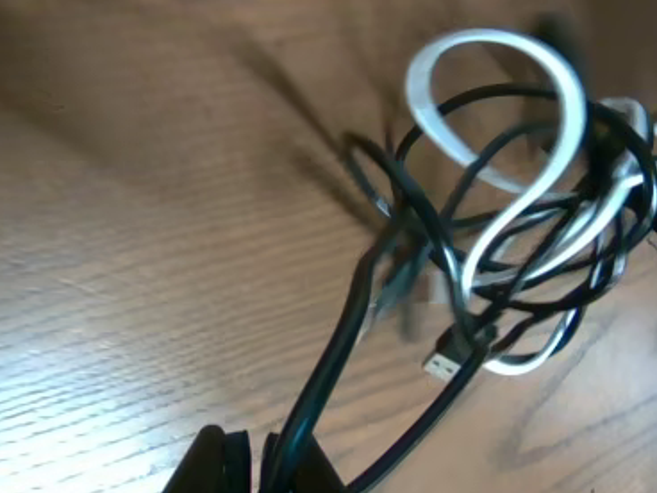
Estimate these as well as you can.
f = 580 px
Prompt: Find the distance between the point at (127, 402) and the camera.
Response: That's 18.9 centimetres.

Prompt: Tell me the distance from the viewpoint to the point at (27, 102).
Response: 16.4 centimetres or so.

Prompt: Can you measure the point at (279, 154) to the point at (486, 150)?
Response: About 10.3 centimetres apart.

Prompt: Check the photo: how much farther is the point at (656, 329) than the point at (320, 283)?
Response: That's about 14.1 centimetres.

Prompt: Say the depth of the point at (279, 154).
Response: It's about 21.5 centimetres away.

